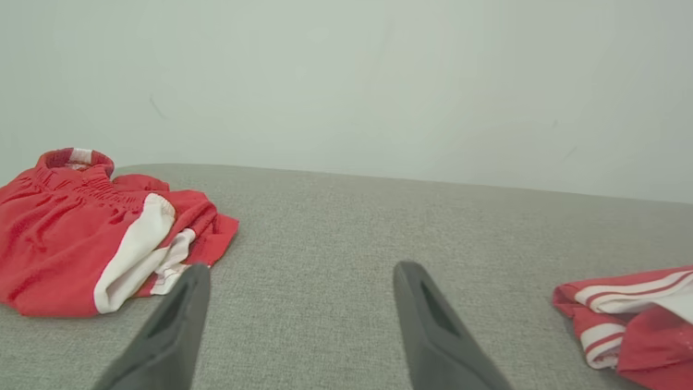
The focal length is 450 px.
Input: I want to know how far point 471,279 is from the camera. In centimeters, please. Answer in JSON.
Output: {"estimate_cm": 31.6}
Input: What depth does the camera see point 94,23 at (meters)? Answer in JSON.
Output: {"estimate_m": 0.615}
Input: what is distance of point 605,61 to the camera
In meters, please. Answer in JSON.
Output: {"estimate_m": 0.624}
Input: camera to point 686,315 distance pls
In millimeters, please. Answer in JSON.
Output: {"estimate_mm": 226}
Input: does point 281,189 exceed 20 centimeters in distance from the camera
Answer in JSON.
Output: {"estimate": true}
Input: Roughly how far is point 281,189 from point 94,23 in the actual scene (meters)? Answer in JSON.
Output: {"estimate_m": 0.407}
